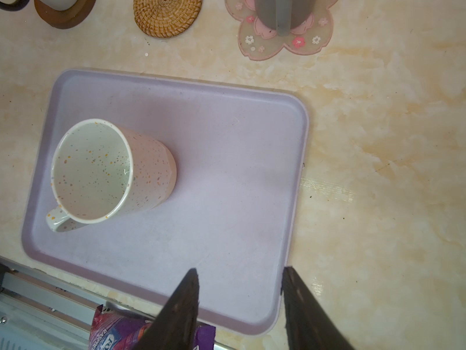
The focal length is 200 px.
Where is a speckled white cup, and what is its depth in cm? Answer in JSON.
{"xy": [114, 171], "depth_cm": 25.1}
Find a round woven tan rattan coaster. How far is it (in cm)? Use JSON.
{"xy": [164, 18], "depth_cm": 28.2}
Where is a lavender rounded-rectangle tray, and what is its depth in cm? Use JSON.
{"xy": [232, 133], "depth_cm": 25.5}
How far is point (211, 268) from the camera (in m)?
0.248
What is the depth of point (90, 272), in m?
0.275
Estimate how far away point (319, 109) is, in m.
0.241
